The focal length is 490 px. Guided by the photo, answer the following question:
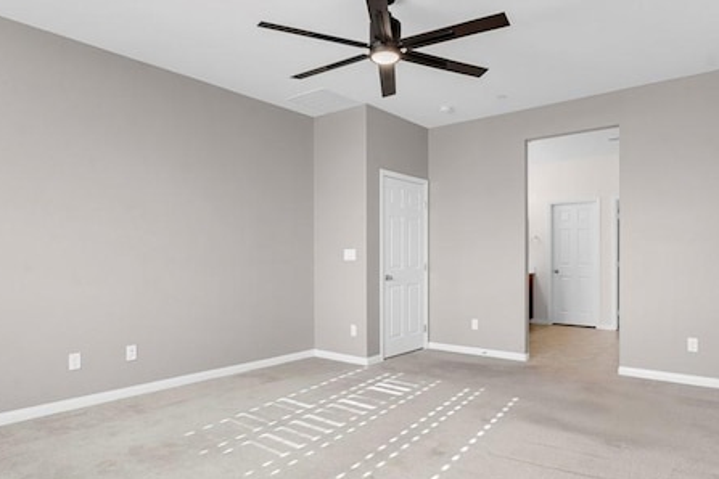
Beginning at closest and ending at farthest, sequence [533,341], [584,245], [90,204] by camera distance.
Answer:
[90,204]
[533,341]
[584,245]

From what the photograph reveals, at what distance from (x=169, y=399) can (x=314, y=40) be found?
3002 millimetres

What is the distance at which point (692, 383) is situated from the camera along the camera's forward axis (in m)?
4.09

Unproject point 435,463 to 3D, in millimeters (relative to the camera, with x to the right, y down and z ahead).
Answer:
(421, 1243, 2615)

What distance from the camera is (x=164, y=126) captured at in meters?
4.38

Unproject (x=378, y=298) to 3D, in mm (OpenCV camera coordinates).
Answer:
(219, 647, 5280)

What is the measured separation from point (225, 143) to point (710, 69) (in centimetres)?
441

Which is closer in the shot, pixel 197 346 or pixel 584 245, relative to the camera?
pixel 197 346

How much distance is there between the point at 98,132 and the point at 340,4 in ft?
7.08

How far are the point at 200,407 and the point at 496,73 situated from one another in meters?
3.69

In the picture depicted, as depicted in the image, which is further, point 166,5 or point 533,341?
point 533,341

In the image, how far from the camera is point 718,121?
4.09 meters

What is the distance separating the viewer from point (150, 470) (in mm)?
2615

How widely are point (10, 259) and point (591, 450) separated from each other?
3.97 meters

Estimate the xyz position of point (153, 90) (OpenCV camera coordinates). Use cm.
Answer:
(-174, -125, 431)

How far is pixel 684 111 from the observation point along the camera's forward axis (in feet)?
14.0

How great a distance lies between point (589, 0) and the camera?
10.1 feet

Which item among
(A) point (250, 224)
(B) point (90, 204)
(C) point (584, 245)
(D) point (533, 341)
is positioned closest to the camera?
(B) point (90, 204)

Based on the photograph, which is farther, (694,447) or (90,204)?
(90,204)

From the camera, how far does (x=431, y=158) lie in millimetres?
6085

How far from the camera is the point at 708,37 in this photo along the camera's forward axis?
3515 millimetres

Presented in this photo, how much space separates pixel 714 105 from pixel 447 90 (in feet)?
7.63

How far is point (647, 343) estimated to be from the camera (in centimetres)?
436
